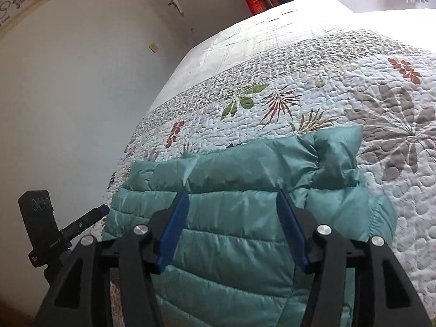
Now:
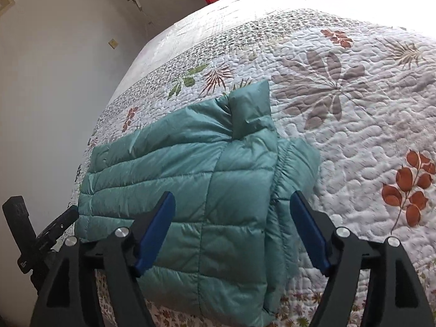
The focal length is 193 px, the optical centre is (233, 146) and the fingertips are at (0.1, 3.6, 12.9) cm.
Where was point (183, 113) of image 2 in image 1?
[258, 151]
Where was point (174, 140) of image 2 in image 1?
[246, 184]
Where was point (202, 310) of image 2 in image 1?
out of view
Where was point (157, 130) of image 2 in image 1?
[222, 166]
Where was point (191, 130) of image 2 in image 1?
[268, 174]
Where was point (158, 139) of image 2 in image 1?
[225, 178]
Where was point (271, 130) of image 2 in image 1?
[361, 185]
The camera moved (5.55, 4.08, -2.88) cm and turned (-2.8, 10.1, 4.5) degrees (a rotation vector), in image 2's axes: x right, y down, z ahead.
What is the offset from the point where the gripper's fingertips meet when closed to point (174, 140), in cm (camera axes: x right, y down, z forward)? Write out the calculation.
Same point in image 1: (246, 184)
Lens distortion: small
Corrected for the turn = (246, 184) rotated by (2.8, -10.1, -4.5) degrees = (215, 175)
Disparity in x = 215 - 174 = 41 px
Pixels from centre = 215 - 233 = -18 px
Depth = (focal length * move right - pixels from centre * move ahead) / disparity = (193 * 5.55 - (-18) * (-2.88)) / 41 = (1071.15 - 51.84) / 41 = 1019.31 / 41 = 24.9 cm
Right of the camera ≈ -7.8 cm
Down from the camera ≈ -0.7 cm
Offset = (right, down, depth) - fingertips = (-7.8, -0.7, 24.9) - (0.1, 3.6, 12.9) = (-7.9, -4.3, 12.0) cm
Between the fingers? no
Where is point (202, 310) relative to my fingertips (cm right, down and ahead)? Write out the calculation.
Same point in image 1: out of view, so can't triangulate
Depth ≈ 12.3 cm
Right of the camera ≈ -2.8 cm
Down from the camera ≈ 14.5 cm
Offset = (right, down, depth) - fingertips = (-2.8, 14.5, 12.3) - (0.1, 3.6, 12.9) = (-2.9, 10.9, -0.6) cm
Between the fingers? no
